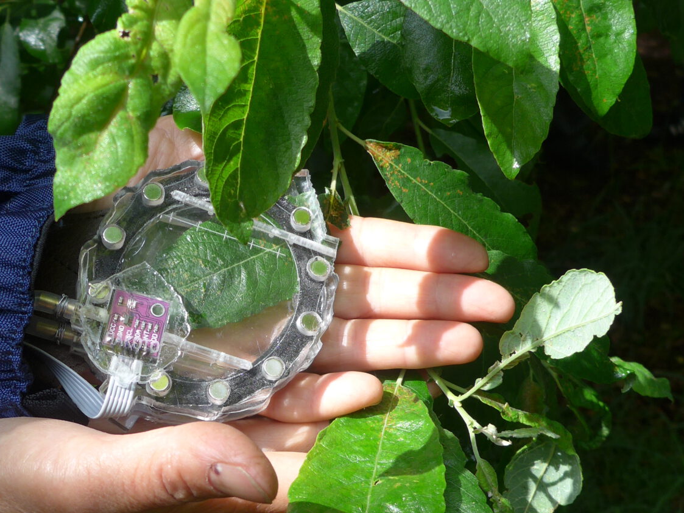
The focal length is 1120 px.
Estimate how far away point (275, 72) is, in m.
0.256
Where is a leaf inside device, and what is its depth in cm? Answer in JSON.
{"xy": [227, 275], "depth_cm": 34.5}
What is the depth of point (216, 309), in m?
0.346
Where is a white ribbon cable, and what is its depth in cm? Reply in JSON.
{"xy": [88, 392], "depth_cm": 36.5}
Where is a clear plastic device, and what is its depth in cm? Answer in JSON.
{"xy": [196, 301], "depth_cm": 34.7}
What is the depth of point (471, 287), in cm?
35.1
